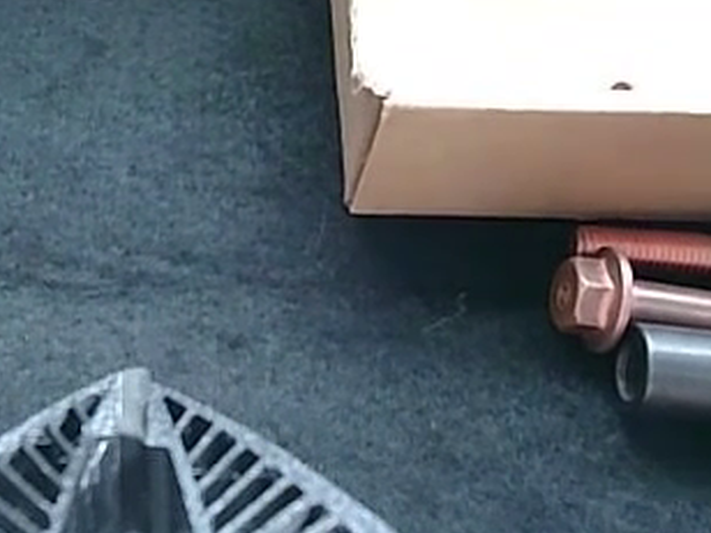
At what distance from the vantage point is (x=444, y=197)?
0.623 feet

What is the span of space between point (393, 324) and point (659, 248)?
0.05m

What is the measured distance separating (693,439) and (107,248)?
0.350 feet

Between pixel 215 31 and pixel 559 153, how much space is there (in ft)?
0.25

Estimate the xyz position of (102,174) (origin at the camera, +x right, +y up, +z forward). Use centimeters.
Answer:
(-4.7, 1.7, 19.1)

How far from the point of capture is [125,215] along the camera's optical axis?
0.19 m

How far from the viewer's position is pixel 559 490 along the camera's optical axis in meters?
0.18

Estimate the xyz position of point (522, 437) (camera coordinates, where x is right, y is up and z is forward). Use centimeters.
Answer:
(2.8, -2.9, 18.3)

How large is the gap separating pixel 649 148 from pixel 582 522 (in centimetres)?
6.2

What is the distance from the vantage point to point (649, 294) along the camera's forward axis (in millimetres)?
190

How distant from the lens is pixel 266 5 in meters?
0.22

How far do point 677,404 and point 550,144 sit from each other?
4.9 cm

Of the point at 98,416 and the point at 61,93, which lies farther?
the point at 61,93

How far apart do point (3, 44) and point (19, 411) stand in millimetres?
78

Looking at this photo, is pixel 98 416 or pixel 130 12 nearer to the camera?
pixel 98 416

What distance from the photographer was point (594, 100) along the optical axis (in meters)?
0.17

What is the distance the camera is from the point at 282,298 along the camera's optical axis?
0.19 metres

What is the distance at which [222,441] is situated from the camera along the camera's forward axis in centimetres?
11.2

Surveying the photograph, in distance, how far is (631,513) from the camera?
0.594 feet

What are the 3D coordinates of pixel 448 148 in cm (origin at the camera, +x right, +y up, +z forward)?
(1.5, 1.9, 17.5)
